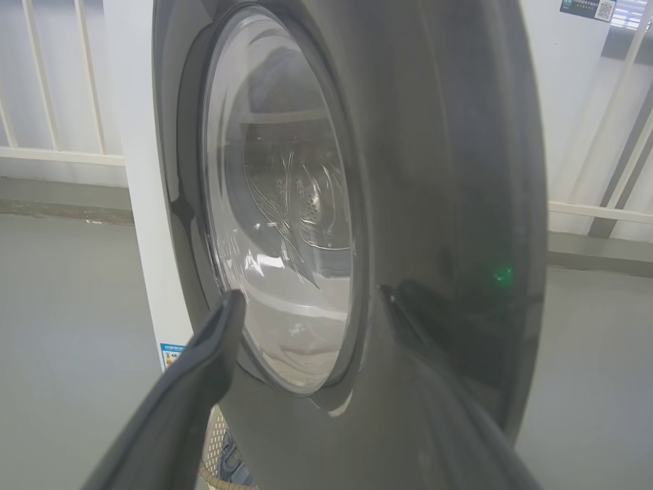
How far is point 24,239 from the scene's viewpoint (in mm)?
1038

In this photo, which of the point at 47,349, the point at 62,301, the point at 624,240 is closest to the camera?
the point at 47,349

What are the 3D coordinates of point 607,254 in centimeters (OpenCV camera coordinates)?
(110.5, 3.7, 130.9)

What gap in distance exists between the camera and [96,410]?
0.578 metres

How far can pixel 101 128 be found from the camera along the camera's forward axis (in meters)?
0.999

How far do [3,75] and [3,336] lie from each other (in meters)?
0.780

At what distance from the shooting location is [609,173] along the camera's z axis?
4.131 feet

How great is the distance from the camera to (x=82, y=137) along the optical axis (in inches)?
40.18

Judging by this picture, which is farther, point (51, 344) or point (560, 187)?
point (560, 187)

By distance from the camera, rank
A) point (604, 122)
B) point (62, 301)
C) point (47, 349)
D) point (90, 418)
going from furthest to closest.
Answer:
point (604, 122) → point (62, 301) → point (47, 349) → point (90, 418)

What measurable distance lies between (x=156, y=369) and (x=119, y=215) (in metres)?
0.684

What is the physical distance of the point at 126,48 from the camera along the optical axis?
365 millimetres

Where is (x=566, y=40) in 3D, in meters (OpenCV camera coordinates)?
(0.272, -0.232, 0.367)

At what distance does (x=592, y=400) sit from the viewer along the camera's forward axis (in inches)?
28.55

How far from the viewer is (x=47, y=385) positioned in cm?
60.7

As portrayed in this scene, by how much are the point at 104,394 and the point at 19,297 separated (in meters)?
0.434

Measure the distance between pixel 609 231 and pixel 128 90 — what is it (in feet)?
5.932

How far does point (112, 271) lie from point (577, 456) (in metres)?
1.175

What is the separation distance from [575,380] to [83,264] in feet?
4.390

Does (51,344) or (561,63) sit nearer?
(561,63)

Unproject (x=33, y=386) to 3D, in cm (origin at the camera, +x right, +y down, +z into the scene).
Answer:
(-55.0, 26.6, 60.1)

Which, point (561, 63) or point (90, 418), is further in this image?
point (90, 418)

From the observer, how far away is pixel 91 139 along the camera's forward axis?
1.023m
